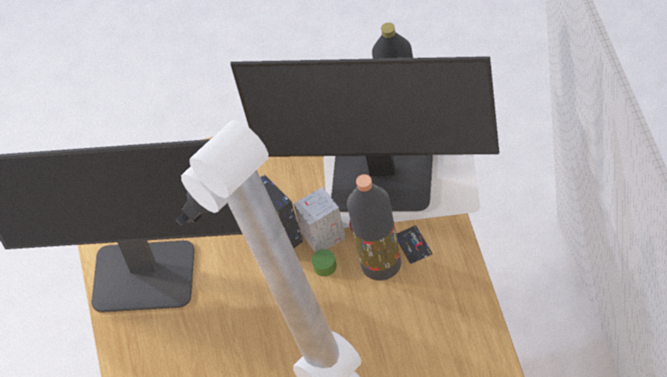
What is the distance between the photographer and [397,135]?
145.64 inches

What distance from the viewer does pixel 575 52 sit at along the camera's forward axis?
12.172 ft

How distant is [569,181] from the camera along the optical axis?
425.8 cm

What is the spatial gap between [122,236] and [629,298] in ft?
3.715

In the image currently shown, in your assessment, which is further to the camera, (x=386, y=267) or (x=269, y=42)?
(x=269, y=42)

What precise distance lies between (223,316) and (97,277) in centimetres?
30.6

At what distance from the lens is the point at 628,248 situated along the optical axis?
371.4cm

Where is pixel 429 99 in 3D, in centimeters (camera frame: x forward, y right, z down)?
(358.6, 19.7, -18.4)

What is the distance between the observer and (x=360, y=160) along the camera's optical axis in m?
3.878

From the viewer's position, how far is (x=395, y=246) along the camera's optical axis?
3639mm

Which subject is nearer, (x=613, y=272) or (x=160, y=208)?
(x=160, y=208)

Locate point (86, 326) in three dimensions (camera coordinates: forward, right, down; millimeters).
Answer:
(4612, -656, 366)

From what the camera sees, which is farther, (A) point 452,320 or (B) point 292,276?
(A) point 452,320

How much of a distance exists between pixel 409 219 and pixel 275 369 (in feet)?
1.486

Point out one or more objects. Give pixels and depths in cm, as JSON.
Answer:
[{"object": "monitor", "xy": [373, 117], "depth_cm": 365.3}, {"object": "card", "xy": [413, 244], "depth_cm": 374.4}]

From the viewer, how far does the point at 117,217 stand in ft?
11.787

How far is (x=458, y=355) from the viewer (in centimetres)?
357.6

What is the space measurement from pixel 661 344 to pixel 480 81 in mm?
679
